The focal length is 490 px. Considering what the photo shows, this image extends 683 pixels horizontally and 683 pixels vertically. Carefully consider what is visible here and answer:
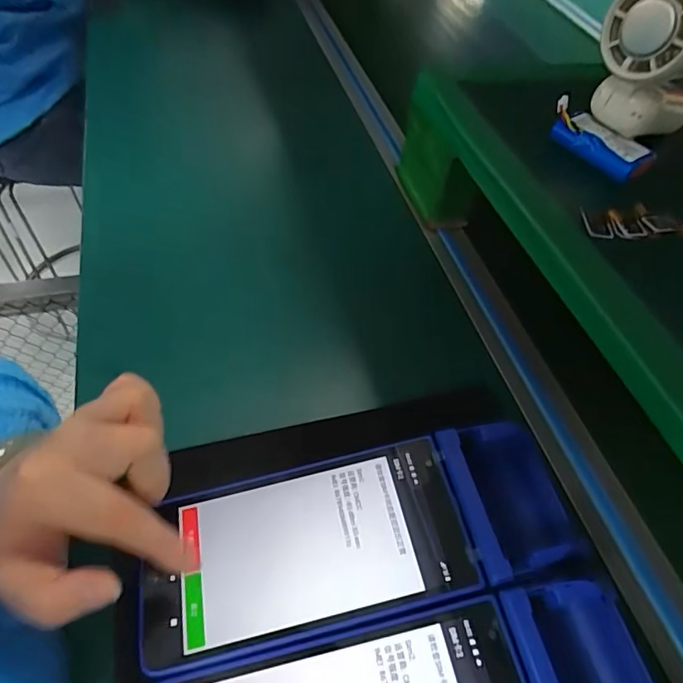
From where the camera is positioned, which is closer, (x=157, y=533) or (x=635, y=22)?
(x=157, y=533)

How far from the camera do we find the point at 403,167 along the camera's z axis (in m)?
0.469

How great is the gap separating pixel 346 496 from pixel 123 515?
0.107 metres

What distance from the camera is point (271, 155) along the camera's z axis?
118.2 centimetres

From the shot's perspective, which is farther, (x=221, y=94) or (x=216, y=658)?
(x=221, y=94)

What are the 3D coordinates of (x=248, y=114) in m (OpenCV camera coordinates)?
(-0.196, -0.478, 1.042)

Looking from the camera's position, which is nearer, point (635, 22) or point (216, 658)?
point (216, 658)

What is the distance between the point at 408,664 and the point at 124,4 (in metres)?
0.901

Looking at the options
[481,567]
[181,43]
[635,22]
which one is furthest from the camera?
[181,43]

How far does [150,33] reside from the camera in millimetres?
804

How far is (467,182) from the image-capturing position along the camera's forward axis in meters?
0.405

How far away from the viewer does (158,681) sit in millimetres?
218

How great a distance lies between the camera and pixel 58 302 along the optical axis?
497 millimetres

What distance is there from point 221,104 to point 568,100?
0.830m

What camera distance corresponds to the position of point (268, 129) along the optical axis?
1.101 metres

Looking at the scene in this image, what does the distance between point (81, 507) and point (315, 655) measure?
0.397 feet

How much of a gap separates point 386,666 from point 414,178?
0.380 meters

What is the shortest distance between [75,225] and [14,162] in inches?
27.91

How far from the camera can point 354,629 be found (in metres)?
0.224

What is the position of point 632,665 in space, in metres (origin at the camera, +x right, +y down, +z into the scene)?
(0.137, 0.152, 0.232)

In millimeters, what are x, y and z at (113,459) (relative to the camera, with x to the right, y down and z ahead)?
(-98, 51, 213)

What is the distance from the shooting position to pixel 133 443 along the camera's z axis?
0.217 m

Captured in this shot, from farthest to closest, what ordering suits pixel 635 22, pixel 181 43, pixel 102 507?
pixel 181 43 → pixel 635 22 → pixel 102 507
